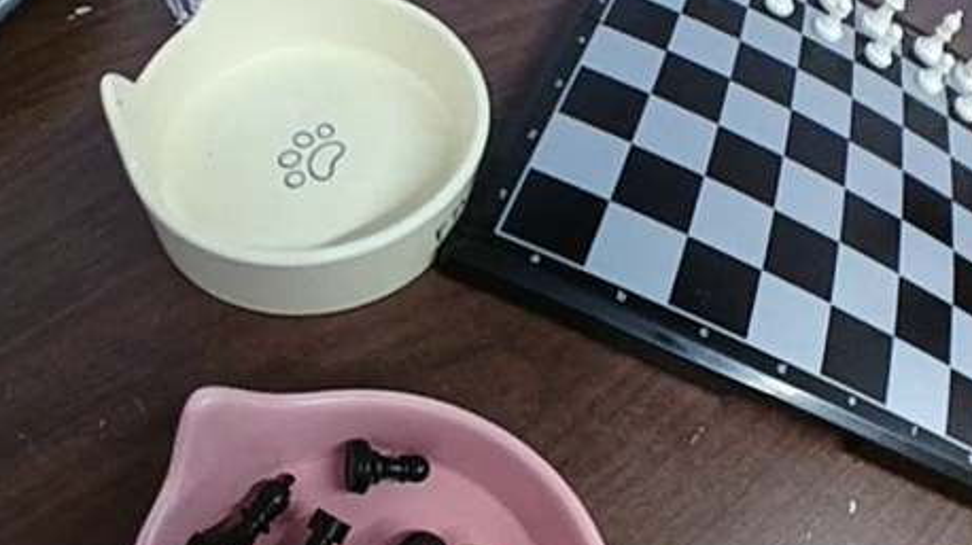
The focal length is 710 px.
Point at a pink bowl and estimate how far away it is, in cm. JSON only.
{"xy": [493, 495], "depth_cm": 21.0}
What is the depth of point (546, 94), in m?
0.276
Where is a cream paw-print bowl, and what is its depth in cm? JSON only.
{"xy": [300, 136], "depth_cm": 25.3}
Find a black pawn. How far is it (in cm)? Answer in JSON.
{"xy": [366, 465], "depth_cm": 19.8}
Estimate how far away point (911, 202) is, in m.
0.292
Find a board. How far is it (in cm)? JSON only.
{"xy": [741, 204], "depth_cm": 26.8}
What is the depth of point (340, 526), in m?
0.186
